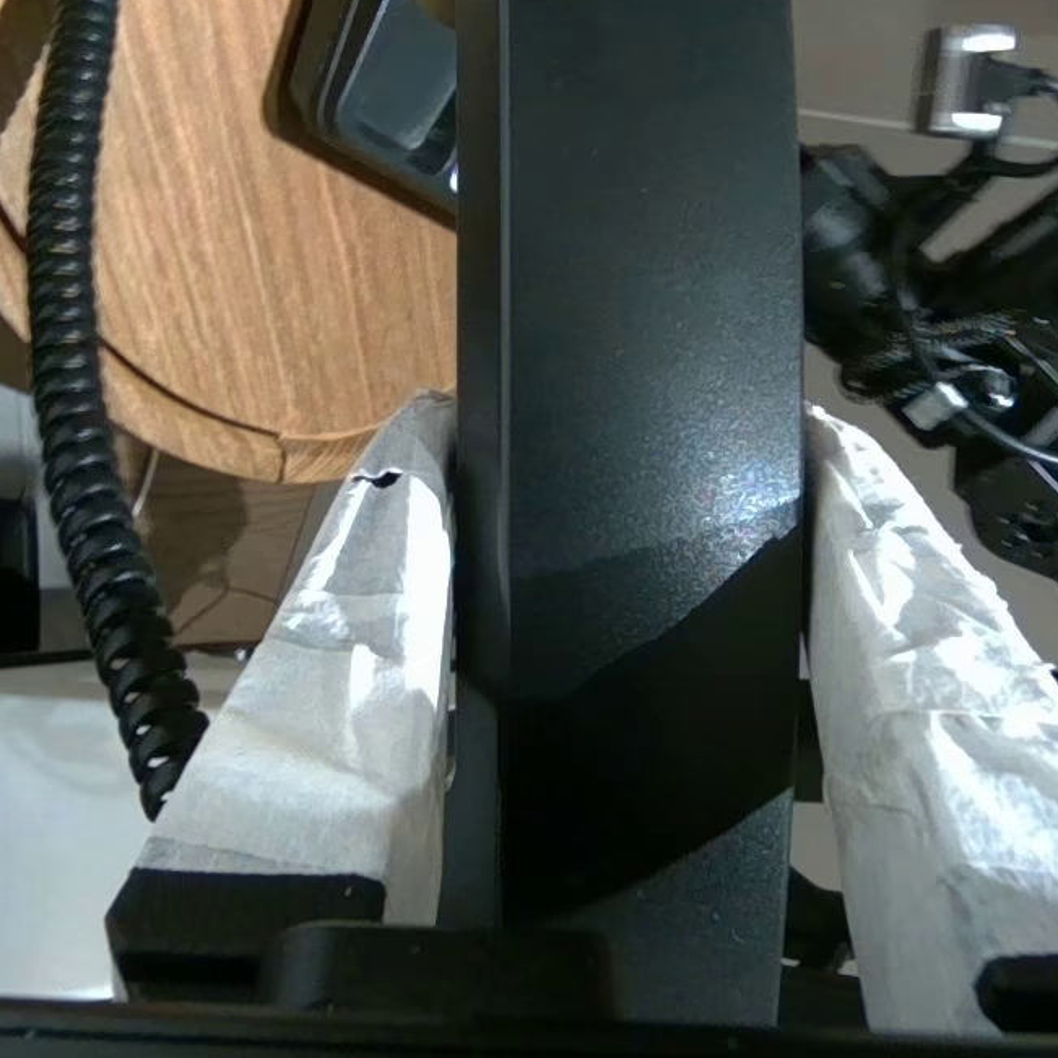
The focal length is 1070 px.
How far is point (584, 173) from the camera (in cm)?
9.9
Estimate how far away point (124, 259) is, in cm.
31.3
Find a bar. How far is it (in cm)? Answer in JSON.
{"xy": [626, 294], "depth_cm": 9.9}
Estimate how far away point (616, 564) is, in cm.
9.8
